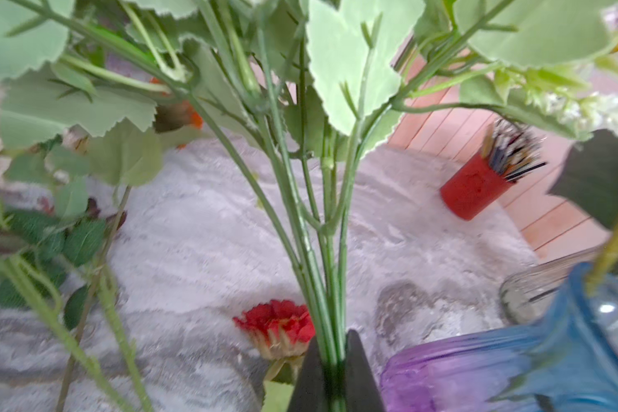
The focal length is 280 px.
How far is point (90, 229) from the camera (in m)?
0.241
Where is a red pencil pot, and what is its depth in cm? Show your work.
Location: (472, 189)
Endpoints: (451, 210), (492, 170)
Apparent size = sqrt((492 - 451)^2 + (210 - 170)^2) = 57 px
Real size: about 11.1 cm
Distance = focal length * real size / apparent size = 280 * 11.1 / 57 = 54.5 cm
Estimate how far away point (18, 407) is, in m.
0.184
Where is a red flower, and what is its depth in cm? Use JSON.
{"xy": [279, 325], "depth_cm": 22.9}
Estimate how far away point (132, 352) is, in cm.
22.6
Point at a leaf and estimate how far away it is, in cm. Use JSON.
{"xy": [555, 13], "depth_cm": 6.8}
